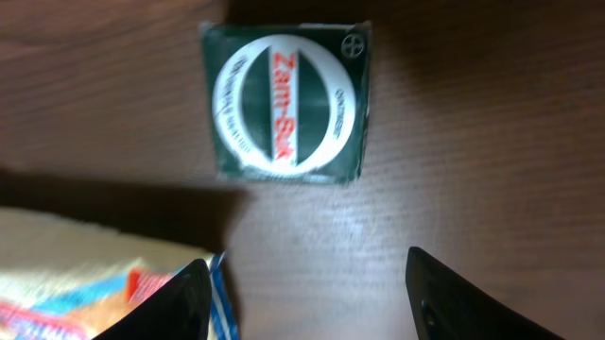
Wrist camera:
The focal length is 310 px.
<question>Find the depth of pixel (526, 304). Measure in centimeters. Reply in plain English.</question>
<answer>The distance from the camera to pixel (526, 304) comes out to 16.9 cm.</answer>
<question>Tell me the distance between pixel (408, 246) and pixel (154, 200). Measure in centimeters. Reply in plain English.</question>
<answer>In the real scene, pixel (408, 246) and pixel (154, 200) are separated by 14.6 cm, point to point.</answer>
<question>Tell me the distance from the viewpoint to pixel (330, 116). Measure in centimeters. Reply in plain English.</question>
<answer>Along the camera's viewing axis, pixel (330, 116) is 11.9 cm out.</answer>
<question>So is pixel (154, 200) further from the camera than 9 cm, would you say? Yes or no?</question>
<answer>Yes</answer>
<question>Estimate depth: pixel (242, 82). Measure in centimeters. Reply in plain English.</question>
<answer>Measured from the camera, pixel (242, 82) is 11.8 cm away.</answer>
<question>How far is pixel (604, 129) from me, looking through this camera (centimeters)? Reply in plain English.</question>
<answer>The estimated depth of pixel (604, 129) from the camera is 12.8 cm.</answer>
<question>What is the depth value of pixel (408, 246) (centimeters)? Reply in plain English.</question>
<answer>Along the camera's viewing axis, pixel (408, 246) is 16.4 cm out.</answer>
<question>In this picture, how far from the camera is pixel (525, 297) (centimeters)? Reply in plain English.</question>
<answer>From the lens, pixel (525, 297) is about 16.7 cm away.</answer>
